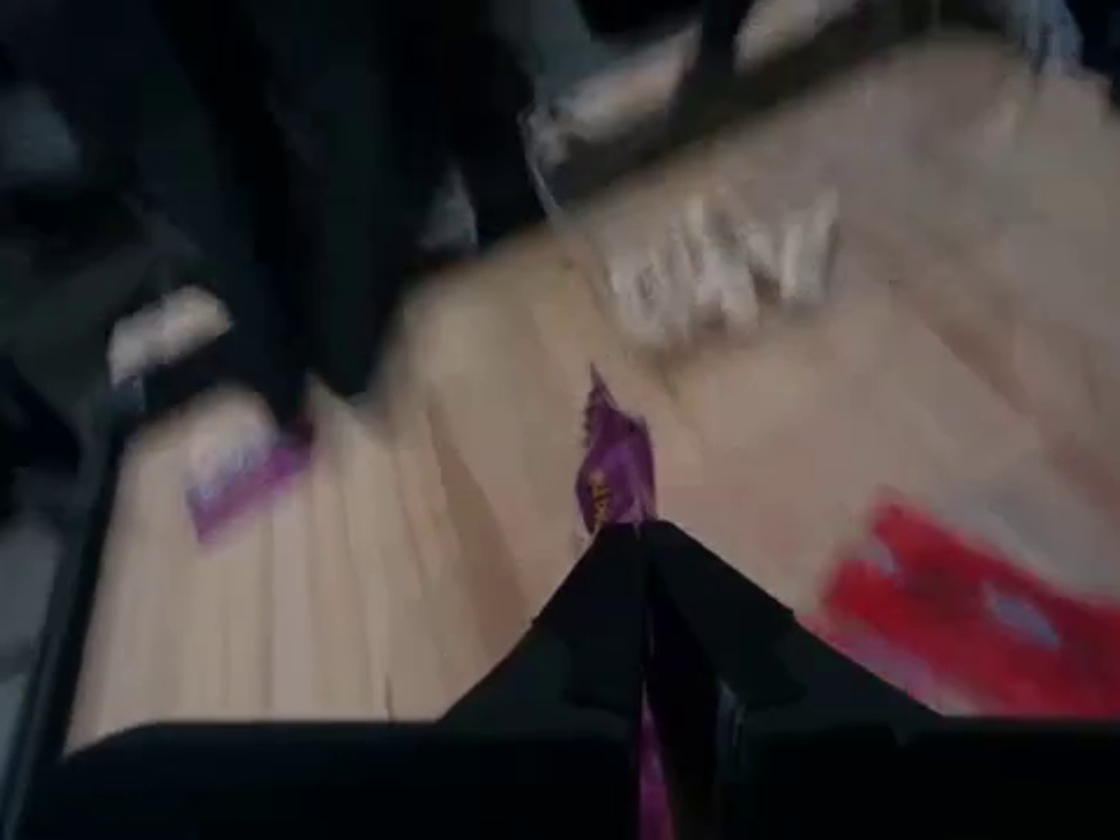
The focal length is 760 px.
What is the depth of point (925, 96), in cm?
52.2
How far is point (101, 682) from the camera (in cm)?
43.7
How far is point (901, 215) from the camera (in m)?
0.45
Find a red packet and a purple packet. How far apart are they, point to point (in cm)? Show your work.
Red packet: at (1053, 654), depth ≈ 26.4 cm
Purple packet: at (260, 470), depth ≈ 51.2 cm
Offset in the image plane ≈ 38.0 cm
Depth offset = 51.2 - 26.4 = 24.8 cm
Distance = √(offset in the image plane² + depth offset²) = √(38.0² + 24.8²) = 45.4 cm
